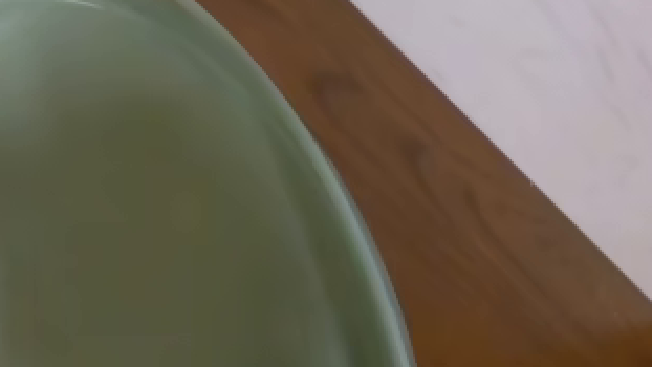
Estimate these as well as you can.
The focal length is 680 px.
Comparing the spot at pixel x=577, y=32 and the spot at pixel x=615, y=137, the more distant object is the spot at pixel x=615, y=137.
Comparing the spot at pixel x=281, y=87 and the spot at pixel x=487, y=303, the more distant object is the spot at pixel x=487, y=303.
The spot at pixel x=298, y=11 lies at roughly 48 centimeters from the camera.
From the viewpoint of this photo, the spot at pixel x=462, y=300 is 50 centimeters away.
